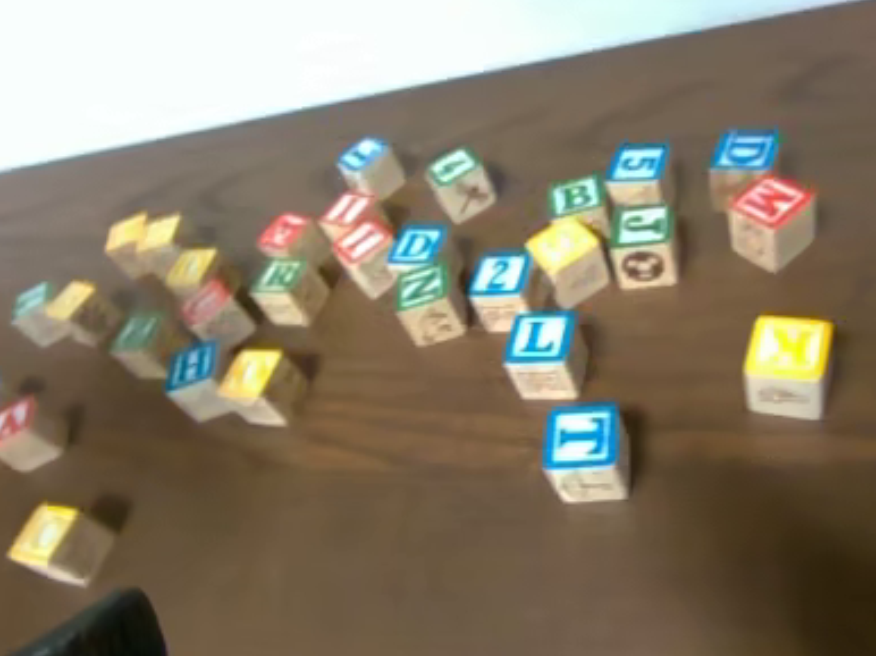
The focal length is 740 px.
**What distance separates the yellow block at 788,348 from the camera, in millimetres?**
Roughly 301mm.

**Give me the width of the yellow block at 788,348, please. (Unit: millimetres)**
Maybe 31mm.

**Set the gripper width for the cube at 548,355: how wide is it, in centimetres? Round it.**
My estimate is 4cm.

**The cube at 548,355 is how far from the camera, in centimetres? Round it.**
34cm.

